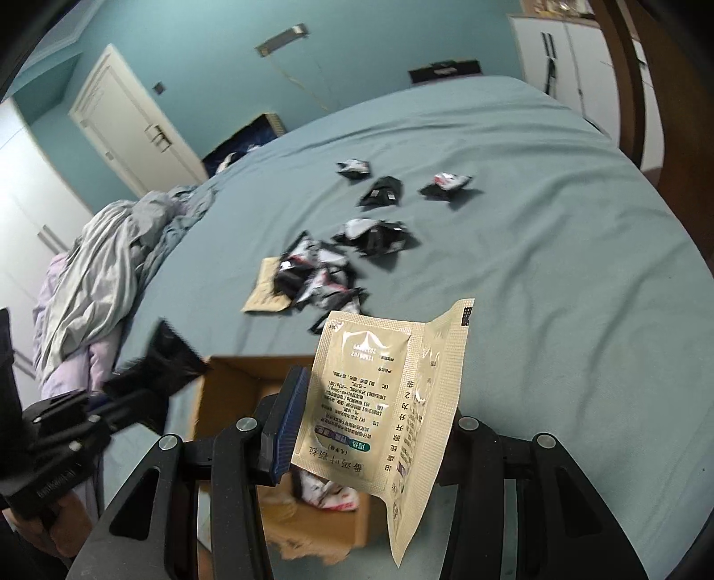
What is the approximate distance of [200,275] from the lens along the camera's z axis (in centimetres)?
48.8

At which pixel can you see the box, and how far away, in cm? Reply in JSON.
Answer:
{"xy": [232, 393], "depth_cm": 24.6}

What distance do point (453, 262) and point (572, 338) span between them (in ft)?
0.47

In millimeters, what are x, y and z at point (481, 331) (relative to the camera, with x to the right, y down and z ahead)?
(109, 26, 222)

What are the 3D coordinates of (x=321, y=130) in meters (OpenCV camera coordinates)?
(-0.102, -0.499, 0.682)

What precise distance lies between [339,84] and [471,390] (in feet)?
5.79

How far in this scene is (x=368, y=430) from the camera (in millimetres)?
99

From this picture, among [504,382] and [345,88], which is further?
[345,88]

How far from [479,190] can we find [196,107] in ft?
6.78

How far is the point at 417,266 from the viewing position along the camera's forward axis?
11.34 inches

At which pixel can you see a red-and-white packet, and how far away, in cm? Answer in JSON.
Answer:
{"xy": [330, 490], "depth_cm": 17.7}

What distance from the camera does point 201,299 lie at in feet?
1.43

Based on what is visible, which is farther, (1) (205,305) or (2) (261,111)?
(2) (261,111)

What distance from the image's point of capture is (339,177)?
46.3 centimetres

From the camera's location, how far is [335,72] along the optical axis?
1206mm

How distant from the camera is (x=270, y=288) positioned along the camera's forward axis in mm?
364

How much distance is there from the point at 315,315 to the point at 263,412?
0.736ft

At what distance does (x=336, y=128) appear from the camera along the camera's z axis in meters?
0.64

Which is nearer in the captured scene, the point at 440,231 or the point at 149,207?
the point at 440,231
